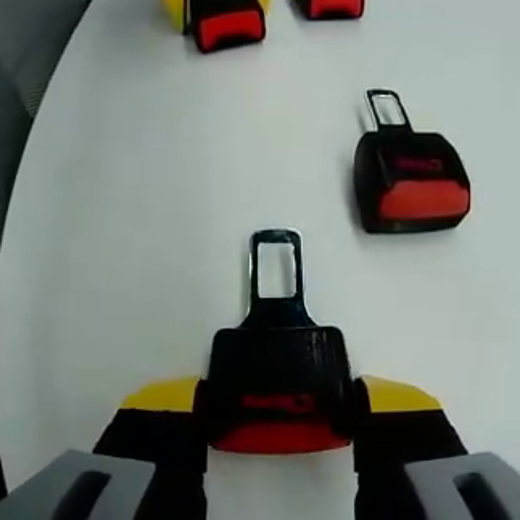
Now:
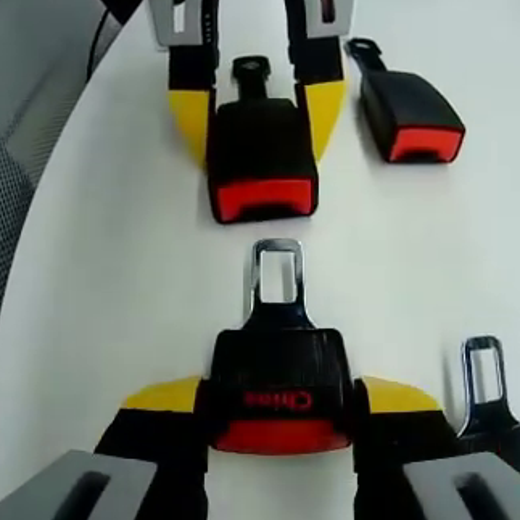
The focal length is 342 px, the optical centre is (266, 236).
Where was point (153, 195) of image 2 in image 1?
[145, 52]
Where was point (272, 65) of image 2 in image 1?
out of view
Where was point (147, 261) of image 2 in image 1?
[142, 81]
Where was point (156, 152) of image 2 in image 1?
[146, 32]
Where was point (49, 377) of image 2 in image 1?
[66, 158]
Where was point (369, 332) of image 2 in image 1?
[296, 96]
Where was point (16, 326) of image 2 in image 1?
[42, 140]
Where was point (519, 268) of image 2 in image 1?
[420, 72]
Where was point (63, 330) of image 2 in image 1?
[80, 129]
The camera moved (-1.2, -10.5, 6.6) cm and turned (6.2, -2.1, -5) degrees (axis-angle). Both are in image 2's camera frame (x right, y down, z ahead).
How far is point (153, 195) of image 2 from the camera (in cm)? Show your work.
Same point in image 1: (145, 52)
Lens distortion: too large to triangulate
Depth by eye: about 18.3 cm
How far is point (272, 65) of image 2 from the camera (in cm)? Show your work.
Same point in image 1: out of view, so can't triangulate
Depth by eye: about 25.6 cm
